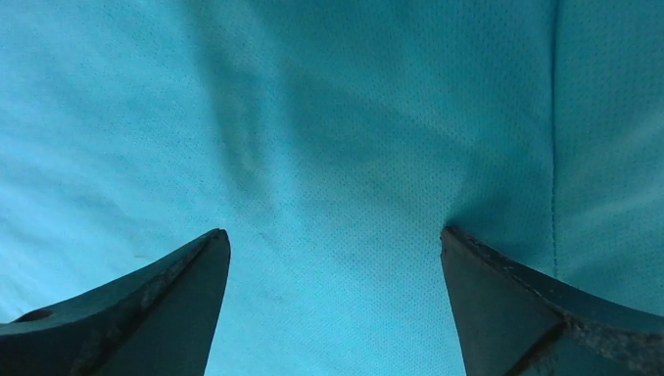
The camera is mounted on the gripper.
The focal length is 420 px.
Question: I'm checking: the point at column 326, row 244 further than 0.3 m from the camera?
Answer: Nope

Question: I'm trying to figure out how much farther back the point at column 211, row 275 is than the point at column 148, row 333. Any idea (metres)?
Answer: Roughly 0.041 m farther from the camera.

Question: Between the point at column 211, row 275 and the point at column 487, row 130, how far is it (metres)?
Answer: approx 0.092 m

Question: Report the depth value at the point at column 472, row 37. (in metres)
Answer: 0.109 m or so.

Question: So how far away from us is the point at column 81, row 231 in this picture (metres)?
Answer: Roughly 0.210 m.

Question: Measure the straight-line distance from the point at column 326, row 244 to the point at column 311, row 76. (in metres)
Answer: Just about 0.067 m.

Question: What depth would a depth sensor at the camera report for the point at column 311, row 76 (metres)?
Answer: I'd estimate 0.129 m.

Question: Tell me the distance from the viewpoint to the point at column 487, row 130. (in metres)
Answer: Looks like 0.120 m.

